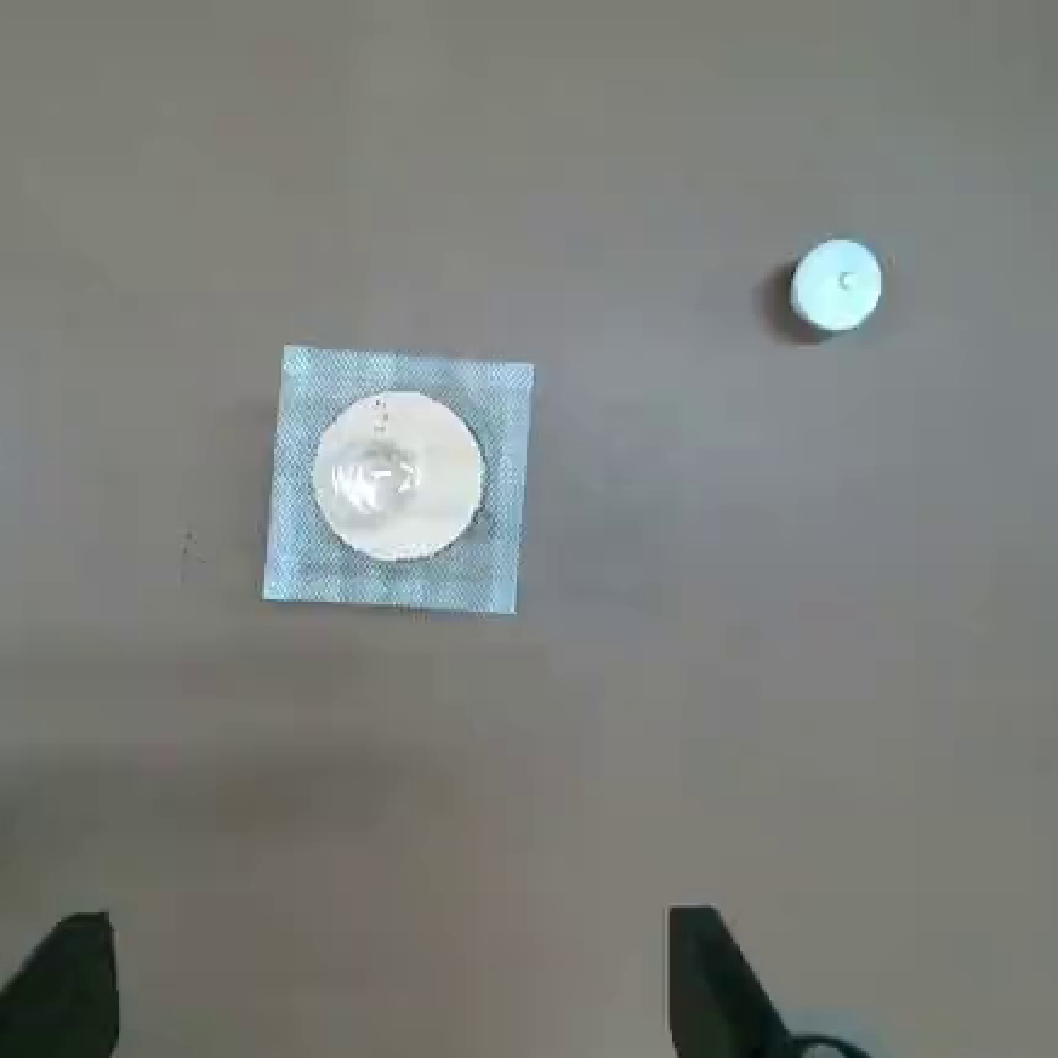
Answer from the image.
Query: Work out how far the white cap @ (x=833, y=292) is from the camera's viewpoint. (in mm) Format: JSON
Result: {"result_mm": 547}
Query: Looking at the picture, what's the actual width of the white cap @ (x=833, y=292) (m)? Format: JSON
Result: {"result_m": 0.052}
